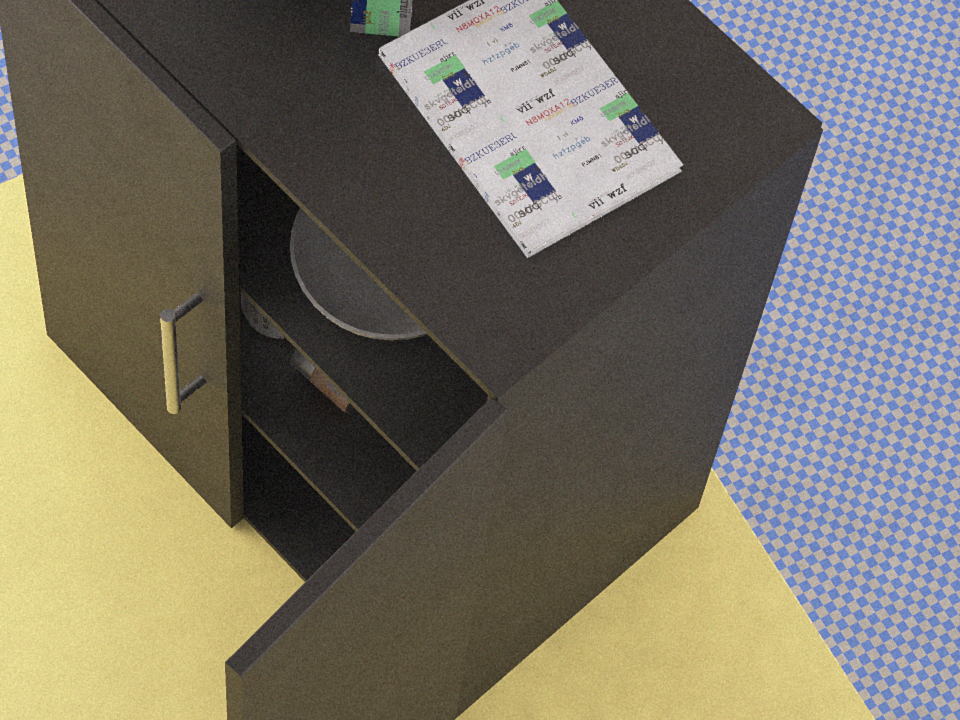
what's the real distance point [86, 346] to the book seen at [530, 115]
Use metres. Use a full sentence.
The book seen at [530, 115] lies at a distance from point [86, 346] of about 0.68m.

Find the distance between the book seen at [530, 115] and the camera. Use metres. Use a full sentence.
The book seen at [530, 115] is at a depth of 2.00m.

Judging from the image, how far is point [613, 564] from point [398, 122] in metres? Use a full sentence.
Taking depth into account, point [613, 564] and point [398, 122] are 0.64m apart.

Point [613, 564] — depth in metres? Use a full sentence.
The depth at point [613, 564] is 2.52m.

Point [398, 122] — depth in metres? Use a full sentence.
Point [398, 122] lies at roughly 2.00m from the camera.

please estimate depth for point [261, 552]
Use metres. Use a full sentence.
The camera's distance to point [261, 552] comes out to 2.56m.

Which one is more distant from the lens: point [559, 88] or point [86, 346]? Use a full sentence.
In this photo, of point [559, 88] and point [86, 346], the more distant one is point [86, 346].

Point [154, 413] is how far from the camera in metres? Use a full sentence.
Along the camera's viewing axis, point [154, 413] is 2.52m out.

